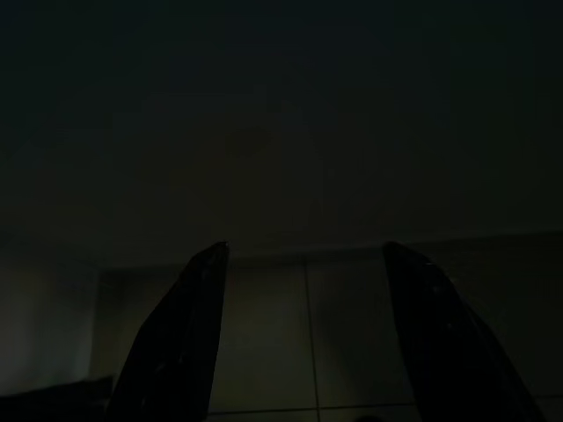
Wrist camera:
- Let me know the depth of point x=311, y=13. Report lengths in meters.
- 0.185 meters
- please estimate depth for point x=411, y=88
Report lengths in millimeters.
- 249 millimeters
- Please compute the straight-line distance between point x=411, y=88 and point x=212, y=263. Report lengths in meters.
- 0.211 meters
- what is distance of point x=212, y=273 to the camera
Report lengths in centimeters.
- 9.4 centimeters
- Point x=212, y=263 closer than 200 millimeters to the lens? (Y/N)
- Y
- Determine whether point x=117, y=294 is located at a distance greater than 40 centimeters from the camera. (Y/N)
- Y
